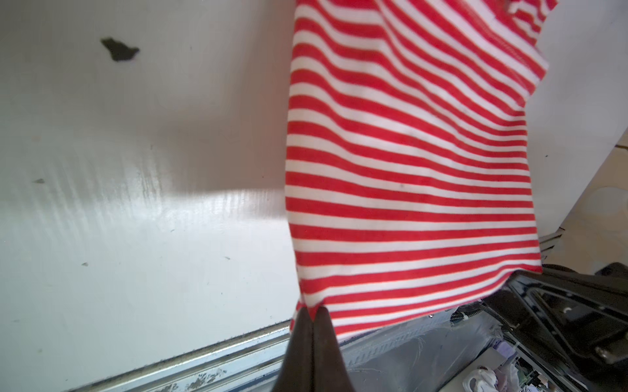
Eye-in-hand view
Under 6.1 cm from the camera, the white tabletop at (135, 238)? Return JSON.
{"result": false}
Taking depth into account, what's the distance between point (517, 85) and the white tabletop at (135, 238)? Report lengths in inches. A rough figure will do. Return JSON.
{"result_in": 12}
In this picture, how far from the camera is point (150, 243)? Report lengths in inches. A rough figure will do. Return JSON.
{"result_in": 5}
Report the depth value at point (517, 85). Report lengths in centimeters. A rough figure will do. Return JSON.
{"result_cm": 18}
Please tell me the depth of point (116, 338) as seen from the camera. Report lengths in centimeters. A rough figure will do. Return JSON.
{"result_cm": 15}
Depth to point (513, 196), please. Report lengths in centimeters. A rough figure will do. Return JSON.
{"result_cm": 19}
